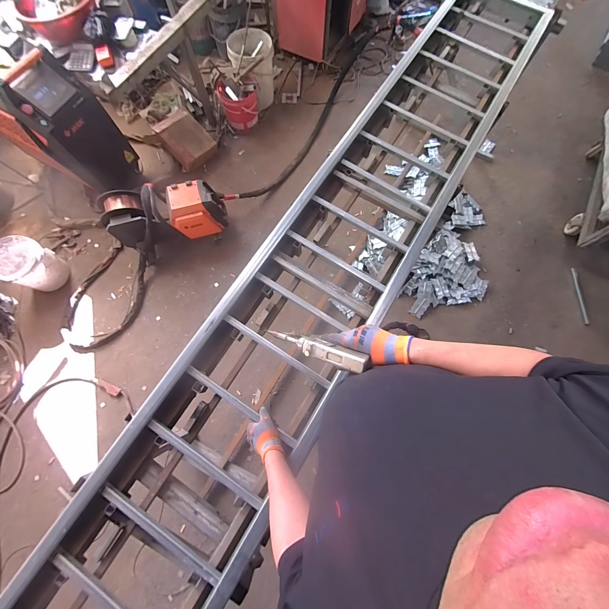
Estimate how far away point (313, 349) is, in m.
0.552
